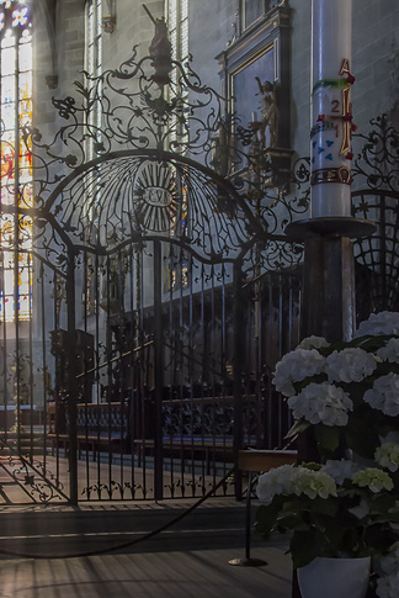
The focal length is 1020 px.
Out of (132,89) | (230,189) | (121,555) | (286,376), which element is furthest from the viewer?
(132,89)

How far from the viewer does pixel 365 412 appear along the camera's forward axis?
2305 millimetres

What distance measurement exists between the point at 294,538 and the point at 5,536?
195 inches

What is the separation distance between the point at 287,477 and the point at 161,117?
634 cm

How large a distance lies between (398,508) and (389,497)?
5cm

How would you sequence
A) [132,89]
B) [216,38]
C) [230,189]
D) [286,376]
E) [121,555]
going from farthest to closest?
1. [132,89]
2. [216,38]
3. [230,189]
4. [121,555]
5. [286,376]

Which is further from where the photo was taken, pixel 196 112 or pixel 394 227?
pixel 196 112

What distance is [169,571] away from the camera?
20.3 feet

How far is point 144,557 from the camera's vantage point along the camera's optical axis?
6.73 meters

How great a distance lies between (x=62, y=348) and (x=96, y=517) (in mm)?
2737

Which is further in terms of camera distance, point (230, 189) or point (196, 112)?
point (196, 112)

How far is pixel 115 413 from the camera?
13978 millimetres

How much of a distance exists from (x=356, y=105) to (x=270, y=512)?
356 inches

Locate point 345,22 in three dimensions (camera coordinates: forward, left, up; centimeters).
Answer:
(250, -36, 68)

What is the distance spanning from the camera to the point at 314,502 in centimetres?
218

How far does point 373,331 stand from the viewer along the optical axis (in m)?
2.44

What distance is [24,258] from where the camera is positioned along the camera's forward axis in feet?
65.9

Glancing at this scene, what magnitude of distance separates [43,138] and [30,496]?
14.3 meters

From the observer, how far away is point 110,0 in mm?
18799

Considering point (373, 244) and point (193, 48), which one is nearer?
point (373, 244)

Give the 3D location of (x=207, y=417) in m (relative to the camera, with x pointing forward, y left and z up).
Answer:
(10.92, -0.08, -1.25)

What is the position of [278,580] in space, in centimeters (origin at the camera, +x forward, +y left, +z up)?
(590, -45, -159)

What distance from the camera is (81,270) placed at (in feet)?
58.9
